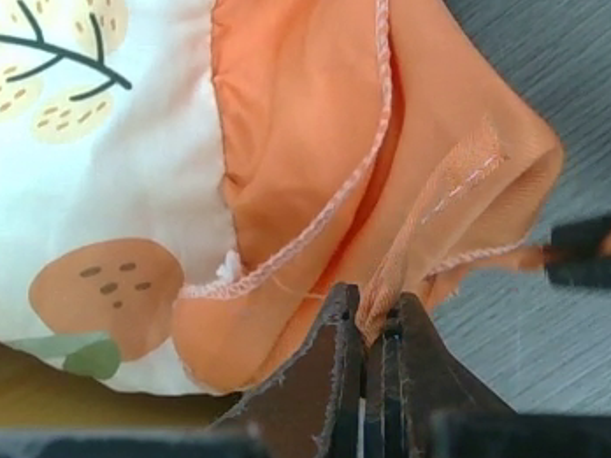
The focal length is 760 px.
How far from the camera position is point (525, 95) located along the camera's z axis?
0.883 ft

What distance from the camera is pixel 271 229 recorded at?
187 millimetres

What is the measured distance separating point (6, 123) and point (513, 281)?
187 millimetres

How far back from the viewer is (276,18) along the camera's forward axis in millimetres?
186

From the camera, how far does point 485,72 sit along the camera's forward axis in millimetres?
148

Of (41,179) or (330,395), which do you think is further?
(41,179)

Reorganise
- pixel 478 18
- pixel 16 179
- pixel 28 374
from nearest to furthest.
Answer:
pixel 16 179 < pixel 28 374 < pixel 478 18

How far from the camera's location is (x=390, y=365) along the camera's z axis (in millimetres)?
103

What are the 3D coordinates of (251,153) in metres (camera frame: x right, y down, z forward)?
(-0.013, -0.019, 0.191)

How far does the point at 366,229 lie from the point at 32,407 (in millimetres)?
118

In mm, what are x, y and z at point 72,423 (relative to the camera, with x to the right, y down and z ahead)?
(-63, 53, 217)

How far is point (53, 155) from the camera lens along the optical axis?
0.175 meters

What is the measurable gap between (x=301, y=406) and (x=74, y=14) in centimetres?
11.5

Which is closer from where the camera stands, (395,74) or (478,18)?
(395,74)

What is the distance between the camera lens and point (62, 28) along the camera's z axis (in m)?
0.167

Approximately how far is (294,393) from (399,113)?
0.263 feet

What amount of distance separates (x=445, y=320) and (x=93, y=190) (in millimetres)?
160

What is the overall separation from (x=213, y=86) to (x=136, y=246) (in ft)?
0.144

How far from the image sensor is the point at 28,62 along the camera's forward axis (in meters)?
0.168

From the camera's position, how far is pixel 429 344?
10.7 cm

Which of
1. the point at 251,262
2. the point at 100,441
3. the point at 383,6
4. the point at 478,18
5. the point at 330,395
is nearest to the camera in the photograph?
the point at 100,441

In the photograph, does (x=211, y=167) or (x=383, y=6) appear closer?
(x=383, y=6)

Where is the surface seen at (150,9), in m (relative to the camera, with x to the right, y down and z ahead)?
(-0.034, -0.049, 0.174)
